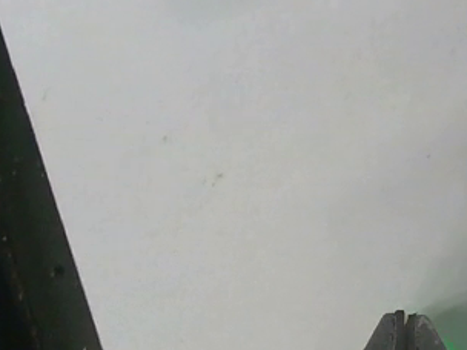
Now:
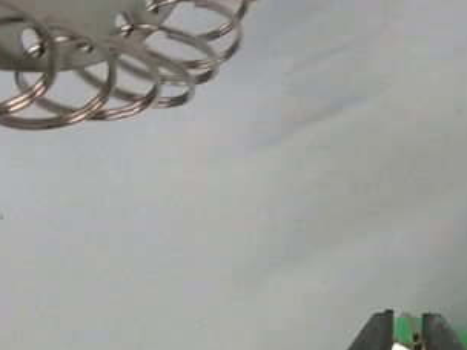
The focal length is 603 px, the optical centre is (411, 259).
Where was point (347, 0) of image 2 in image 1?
out of view
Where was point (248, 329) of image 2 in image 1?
[329, 91]
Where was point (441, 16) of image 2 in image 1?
out of view
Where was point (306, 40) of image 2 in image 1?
out of view
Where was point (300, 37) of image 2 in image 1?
out of view
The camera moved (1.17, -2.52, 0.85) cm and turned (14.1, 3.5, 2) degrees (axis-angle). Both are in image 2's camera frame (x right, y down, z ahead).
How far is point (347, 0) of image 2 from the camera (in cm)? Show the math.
Match in image 1: out of view, so can't triangulate
Depth by eye ~ 21.2 cm
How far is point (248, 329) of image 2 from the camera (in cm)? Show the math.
Match in image 1: (329, 91)
Lens distortion: small
Without the rotation = (329, 91) rotated by (-14.1, -3.5, -2) degrees = (291, 246)
Shift in y = 246 - 329 = -83 px
Pixels from centre = 246 - 259 = -13 px
Depth = (focal length * move down - pixels from centre * move ahead) / shift = (603 * (-2.52) - (-13) * 0.85) / (-83) = (-1519.56 - (-11.05)) / (-83) = -1508.51 / (-83) = 18.2 cm
